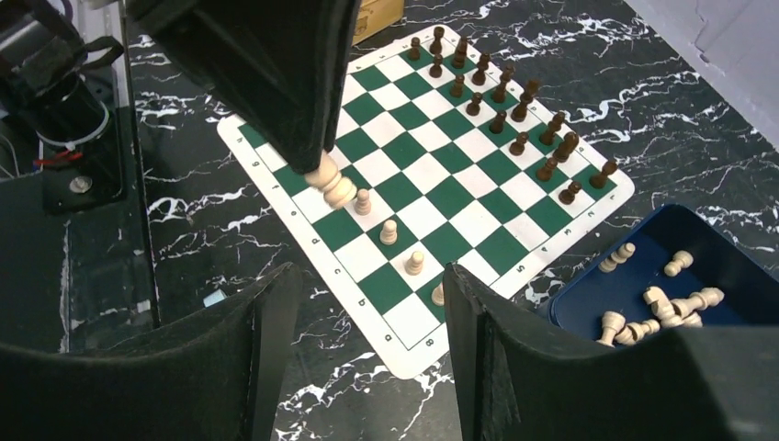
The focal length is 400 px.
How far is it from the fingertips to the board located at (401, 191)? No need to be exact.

10 in in a straight line.

